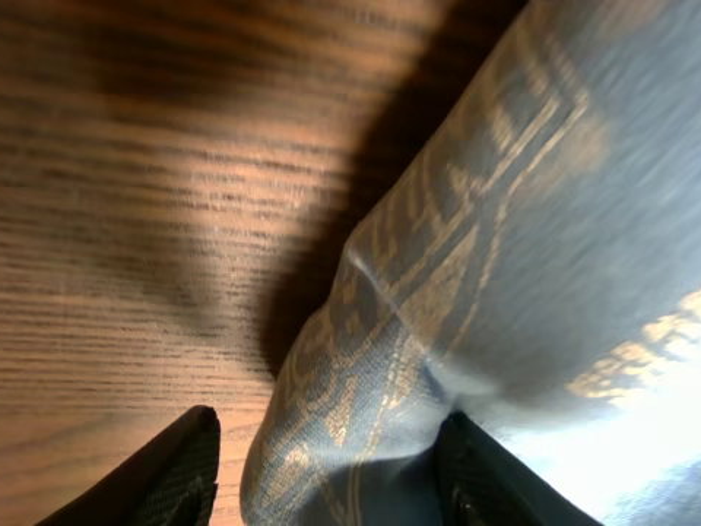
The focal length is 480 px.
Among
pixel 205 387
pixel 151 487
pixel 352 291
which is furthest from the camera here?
pixel 205 387

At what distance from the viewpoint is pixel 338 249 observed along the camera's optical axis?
0.092 meters

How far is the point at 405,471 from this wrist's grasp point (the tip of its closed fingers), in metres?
0.018

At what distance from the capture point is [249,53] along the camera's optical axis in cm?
6.6

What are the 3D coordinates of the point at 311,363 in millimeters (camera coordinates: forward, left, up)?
(88, 7, -19)

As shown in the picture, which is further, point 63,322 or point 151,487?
point 63,322

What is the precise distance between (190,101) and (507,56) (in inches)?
1.80

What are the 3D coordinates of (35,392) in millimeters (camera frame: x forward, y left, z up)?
(104, 72, -29)

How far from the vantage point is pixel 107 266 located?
8.5 cm

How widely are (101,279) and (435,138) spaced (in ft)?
0.215

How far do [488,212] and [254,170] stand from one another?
0.125ft

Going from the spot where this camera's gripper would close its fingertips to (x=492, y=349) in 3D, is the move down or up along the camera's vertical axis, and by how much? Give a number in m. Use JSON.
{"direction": "up", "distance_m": 0.018}

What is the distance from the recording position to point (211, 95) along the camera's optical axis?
6.9cm

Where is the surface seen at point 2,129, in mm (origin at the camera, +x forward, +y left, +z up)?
(66, 50, 19)

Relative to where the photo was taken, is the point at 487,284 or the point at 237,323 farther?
the point at 237,323

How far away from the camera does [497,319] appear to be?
0.084 meters

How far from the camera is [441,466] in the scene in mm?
91

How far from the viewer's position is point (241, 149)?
0.246 feet

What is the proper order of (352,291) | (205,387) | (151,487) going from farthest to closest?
(205,387), (352,291), (151,487)

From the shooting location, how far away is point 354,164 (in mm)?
81

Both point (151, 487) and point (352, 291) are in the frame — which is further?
point (352, 291)

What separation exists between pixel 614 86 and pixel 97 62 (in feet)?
0.230

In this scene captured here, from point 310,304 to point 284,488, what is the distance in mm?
38

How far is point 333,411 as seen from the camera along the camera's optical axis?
0.285ft

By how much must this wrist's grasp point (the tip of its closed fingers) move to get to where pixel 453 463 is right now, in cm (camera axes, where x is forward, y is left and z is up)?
(-1.2, -2.3, -0.1)

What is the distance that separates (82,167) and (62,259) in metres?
0.020

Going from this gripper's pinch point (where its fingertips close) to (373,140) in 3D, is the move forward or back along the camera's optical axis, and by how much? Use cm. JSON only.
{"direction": "back", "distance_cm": 1.7}
